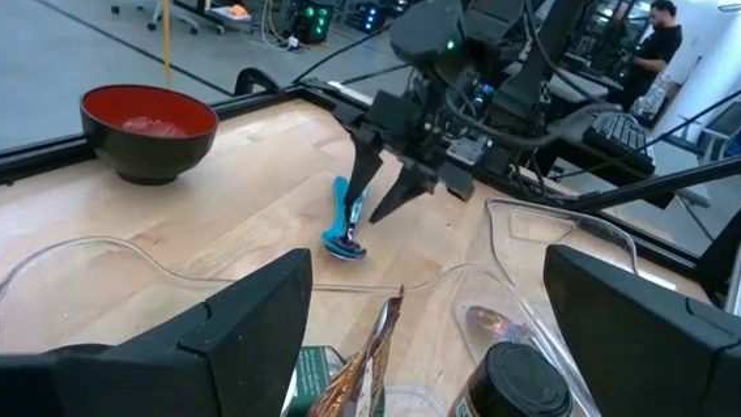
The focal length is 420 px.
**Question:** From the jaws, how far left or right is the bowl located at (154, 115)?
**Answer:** Left: 24.6 cm

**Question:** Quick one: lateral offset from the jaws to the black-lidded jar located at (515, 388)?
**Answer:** Right: 4.9 cm

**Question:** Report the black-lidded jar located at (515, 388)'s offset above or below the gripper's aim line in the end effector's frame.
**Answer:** Down: 9.8 cm

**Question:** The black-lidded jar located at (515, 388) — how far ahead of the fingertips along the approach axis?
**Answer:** Approximately 5.4 cm

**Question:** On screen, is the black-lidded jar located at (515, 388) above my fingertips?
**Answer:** No

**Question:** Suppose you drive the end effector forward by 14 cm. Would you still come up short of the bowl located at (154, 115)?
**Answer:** Yes

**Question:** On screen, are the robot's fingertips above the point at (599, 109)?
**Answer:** No

